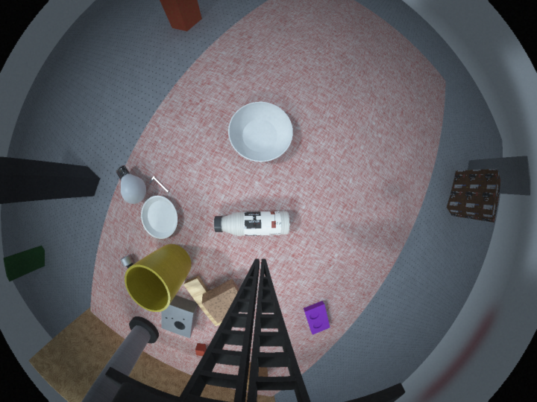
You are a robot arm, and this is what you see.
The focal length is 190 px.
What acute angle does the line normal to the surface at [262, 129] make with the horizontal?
90°
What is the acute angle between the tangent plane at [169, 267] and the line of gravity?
1°
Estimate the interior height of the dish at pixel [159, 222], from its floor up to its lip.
11 millimeters
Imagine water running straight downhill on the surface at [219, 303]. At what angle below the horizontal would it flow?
12°
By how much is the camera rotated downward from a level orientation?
83°
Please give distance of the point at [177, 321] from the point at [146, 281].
146 millimeters
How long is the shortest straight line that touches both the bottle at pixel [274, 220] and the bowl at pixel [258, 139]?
90 millimeters
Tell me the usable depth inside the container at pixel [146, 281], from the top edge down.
123 millimeters
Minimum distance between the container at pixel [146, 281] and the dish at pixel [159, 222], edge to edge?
15 millimeters
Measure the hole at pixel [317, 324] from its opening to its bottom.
4 millimeters
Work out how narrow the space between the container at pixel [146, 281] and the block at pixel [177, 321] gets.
46 millimeters
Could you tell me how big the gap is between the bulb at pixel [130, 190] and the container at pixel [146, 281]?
100 millimeters
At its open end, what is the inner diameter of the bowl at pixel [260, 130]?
113 millimeters
